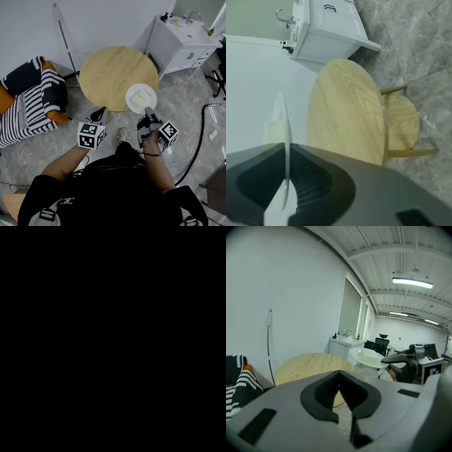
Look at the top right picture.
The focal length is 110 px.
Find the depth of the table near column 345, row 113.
40.0 cm
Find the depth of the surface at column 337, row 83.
44.5 cm
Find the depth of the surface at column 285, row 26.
106.3 cm
